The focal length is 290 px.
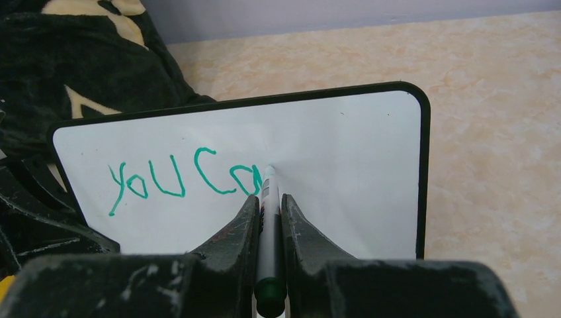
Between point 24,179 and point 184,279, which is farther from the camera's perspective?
point 24,179

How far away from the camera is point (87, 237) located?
26.0cm

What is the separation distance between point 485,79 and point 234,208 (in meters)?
0.420

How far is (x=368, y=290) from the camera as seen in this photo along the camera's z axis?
0.107 ft

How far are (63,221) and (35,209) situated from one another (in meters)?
0.023

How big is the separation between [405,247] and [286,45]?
0.453 meters

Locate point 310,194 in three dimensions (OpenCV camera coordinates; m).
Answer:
(0.023, 0.025, 0.216)

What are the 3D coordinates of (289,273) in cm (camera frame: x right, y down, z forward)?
(0.3, 3.3, 8.4)

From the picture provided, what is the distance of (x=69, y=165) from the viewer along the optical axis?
9.72 inches

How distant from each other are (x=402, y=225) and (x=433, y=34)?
1.415 ft

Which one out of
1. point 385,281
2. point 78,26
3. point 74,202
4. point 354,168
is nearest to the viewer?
point 385,281

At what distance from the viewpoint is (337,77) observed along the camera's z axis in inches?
18.80

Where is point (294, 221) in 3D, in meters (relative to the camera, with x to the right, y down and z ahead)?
(0.005, 0.022, 0.104)

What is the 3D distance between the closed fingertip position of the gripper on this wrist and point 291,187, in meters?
0.069

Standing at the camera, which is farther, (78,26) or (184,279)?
(78,26)

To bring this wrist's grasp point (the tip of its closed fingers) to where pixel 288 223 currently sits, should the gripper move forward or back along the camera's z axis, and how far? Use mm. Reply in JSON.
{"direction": "back", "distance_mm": 46}

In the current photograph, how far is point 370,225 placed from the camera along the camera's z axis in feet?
0.711

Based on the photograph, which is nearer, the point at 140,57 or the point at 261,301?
the point at 261,301

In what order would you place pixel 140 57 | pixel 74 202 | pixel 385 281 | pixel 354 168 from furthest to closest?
pixel 140 57 → pixel 74 202 → pixel 354 168 → pixel 385 281

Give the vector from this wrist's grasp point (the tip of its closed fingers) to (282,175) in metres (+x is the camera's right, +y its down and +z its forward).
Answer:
(0.005, -0.010, 0.066)

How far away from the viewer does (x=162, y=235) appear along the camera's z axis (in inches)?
10.11

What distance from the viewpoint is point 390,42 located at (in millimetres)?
504

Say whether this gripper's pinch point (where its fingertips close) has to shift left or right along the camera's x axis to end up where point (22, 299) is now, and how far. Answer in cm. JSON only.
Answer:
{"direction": "left", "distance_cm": 2.5}

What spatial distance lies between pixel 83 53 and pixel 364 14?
47.1 cm

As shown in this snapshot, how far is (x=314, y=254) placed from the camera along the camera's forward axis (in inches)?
3.01

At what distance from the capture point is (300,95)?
193 millimetres

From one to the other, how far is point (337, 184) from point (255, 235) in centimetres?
12.2
